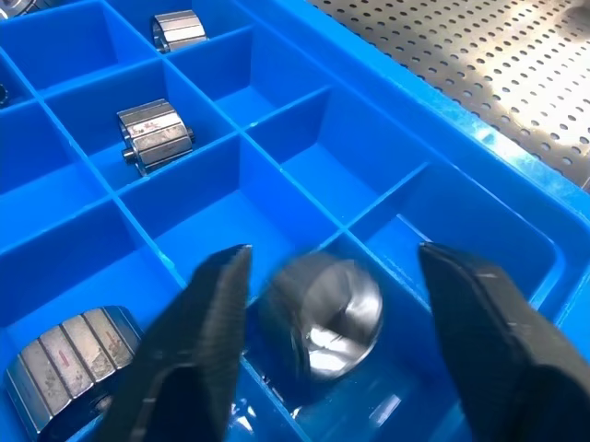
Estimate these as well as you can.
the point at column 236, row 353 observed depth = 8 cm
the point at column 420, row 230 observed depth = 17 cm
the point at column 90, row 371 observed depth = 10 cm
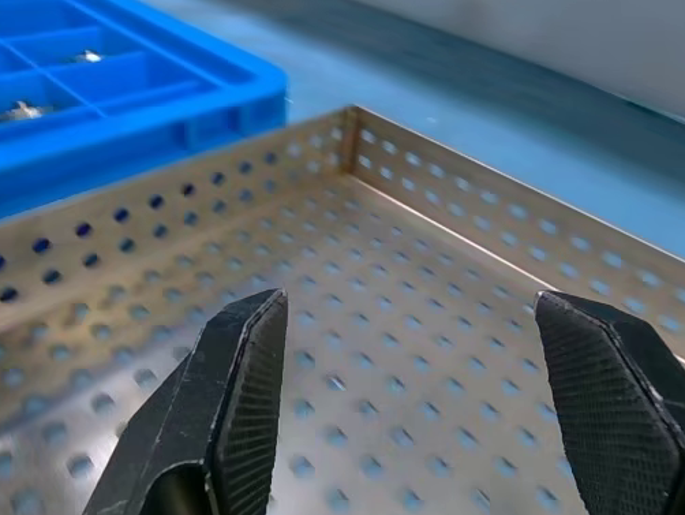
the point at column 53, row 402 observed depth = 17 cm
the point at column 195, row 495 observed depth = 6 cm
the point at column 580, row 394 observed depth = 8 cm
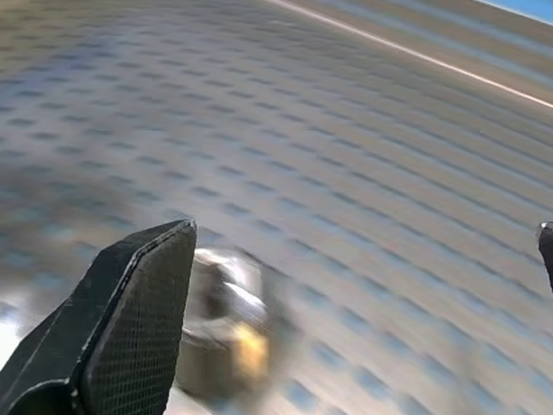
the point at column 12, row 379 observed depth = 6 cm
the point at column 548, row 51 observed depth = 24 cm
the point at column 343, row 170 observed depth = 21 cm
